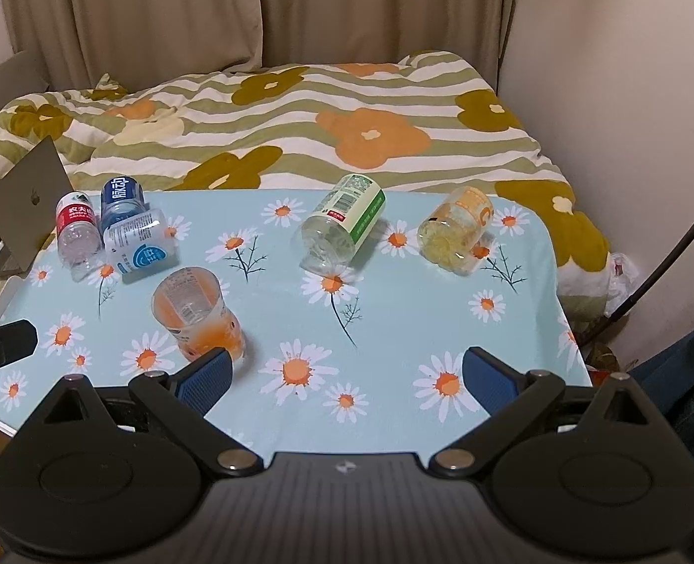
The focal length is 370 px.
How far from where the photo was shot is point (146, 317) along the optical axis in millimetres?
349

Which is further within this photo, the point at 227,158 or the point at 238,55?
the point at 238,55

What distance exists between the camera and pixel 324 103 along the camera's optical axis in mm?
927

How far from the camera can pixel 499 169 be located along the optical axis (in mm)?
698

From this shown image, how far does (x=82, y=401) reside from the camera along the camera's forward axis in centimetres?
6.8

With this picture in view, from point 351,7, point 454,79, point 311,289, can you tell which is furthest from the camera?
point 351,7

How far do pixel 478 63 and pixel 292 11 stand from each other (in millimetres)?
774

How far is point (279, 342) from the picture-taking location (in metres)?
0.334

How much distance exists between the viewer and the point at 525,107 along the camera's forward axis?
1.081 meters

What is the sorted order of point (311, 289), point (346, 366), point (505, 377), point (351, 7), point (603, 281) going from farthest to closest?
point (351, 7), point (603, 281), point (311, 289), point (346, 366), point (505, 377)

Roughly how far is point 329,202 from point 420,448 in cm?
24.4

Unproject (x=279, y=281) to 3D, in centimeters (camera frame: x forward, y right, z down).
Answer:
(37.9, -7.0, -0.1)

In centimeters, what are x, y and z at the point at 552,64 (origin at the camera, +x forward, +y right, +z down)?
(86.1, 63.3, -65.6)

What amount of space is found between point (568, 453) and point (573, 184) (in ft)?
3.521

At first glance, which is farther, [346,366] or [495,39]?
[495,39]

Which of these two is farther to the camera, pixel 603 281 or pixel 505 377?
pixel 603 281

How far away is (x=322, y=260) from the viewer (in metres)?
0.387

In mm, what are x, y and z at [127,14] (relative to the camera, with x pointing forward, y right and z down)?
(1034, -920, -1108)

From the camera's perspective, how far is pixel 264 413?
291mm

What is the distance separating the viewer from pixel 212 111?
3.353ft

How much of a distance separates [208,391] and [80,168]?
1.144 metres

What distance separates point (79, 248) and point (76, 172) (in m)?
0.758

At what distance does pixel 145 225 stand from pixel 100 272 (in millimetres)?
105
